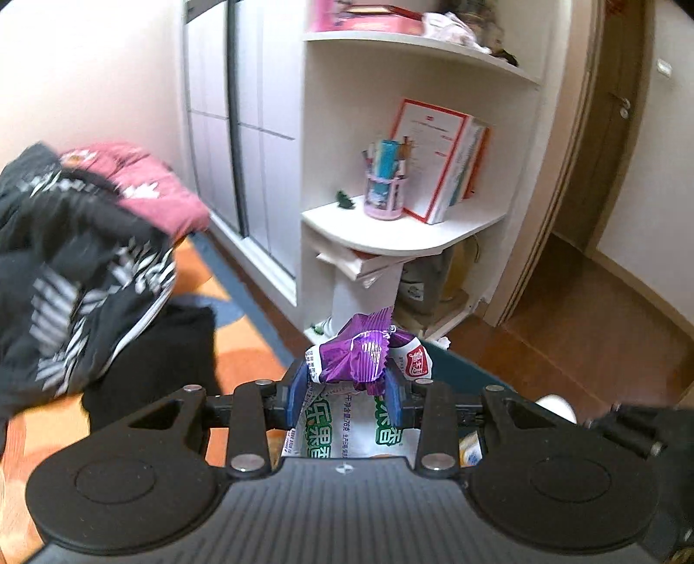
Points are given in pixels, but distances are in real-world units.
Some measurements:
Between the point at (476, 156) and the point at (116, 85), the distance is 1.50 m.
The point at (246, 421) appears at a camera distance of 0.08 m.
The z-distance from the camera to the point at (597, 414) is 0.78 m.
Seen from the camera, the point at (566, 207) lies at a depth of 1.58 m.
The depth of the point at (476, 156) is 0.80 m.
